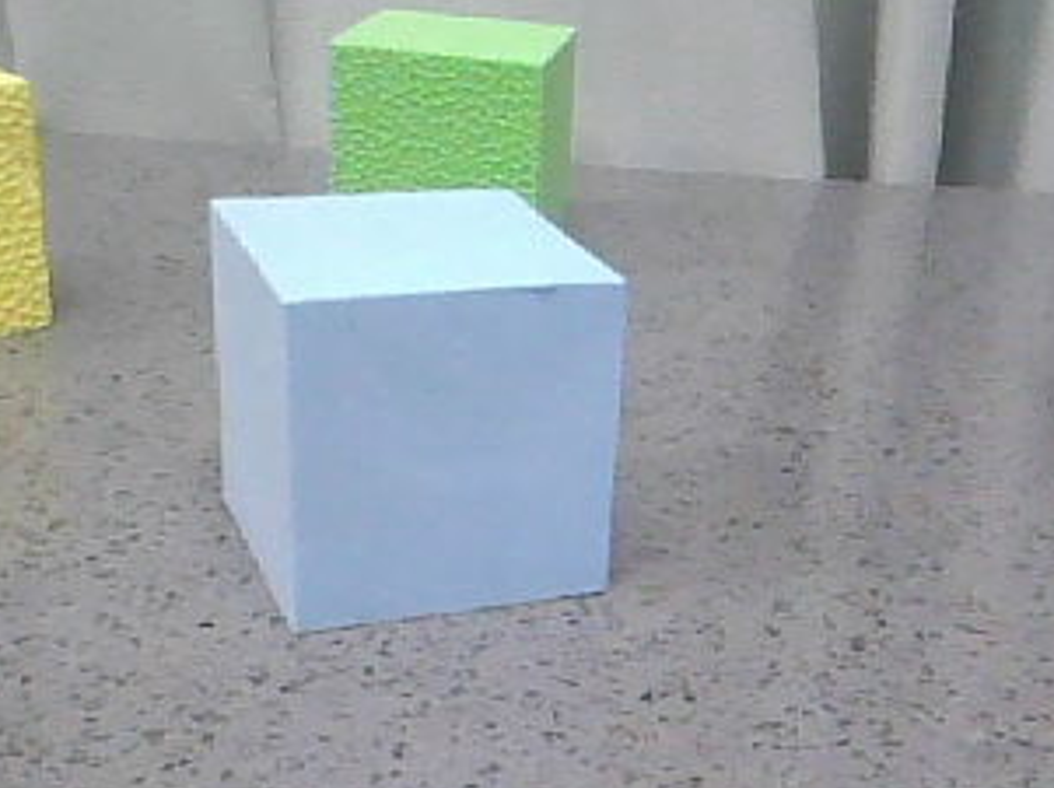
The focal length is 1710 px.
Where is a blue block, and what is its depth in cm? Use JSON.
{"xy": [418, 344], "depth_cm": 28.5}
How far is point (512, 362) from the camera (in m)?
0.293
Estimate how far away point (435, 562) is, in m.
0.303
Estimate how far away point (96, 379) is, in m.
0.397
